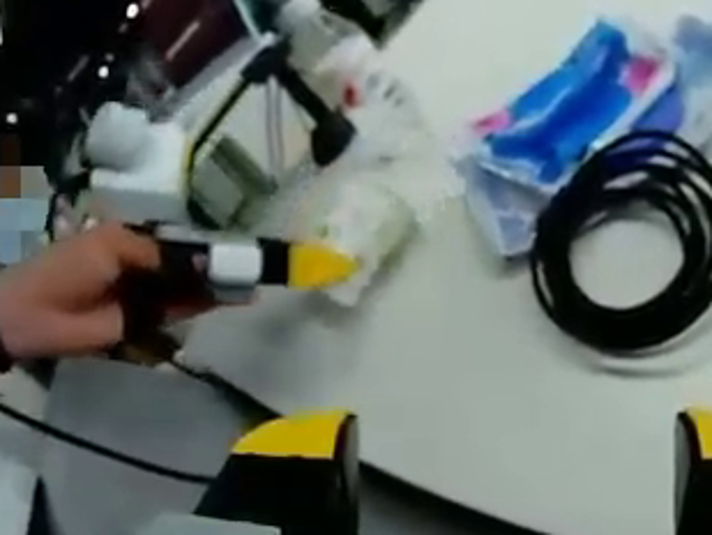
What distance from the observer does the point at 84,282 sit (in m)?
0.267

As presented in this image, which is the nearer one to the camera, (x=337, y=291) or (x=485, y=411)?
(x=485, y=411)

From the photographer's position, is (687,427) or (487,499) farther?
(487,499)

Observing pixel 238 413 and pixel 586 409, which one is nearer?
pixel 586 409

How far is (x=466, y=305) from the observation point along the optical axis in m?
0.283

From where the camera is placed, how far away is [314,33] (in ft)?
1.273

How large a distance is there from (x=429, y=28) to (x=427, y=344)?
53.3 centimetres

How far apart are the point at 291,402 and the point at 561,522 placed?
0.721 feet

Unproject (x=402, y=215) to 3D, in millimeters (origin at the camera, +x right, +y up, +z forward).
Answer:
(31, 35, 333)

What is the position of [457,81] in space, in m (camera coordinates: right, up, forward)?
(0.100, 0.192, 0.473)

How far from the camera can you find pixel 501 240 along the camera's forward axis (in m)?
0.268

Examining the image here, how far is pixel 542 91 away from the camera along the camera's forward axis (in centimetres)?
32.2

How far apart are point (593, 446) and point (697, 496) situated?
132 millimetres

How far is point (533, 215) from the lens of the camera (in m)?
0.270

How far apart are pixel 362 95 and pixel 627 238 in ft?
0.882

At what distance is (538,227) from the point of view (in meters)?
0.251

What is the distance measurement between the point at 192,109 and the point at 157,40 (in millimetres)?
243

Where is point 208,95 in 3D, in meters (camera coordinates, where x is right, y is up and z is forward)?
(-0.209, 0.217, 0.611)

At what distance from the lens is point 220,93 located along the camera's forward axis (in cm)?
55.8

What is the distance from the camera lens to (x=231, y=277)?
11.34 inches

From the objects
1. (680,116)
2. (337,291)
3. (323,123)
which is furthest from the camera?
(323,123)

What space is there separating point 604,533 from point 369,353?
0.629ft

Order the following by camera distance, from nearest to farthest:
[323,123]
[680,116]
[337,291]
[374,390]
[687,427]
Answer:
[687,427]
[680,116]
[374,390]
[337,291]
[323,123]
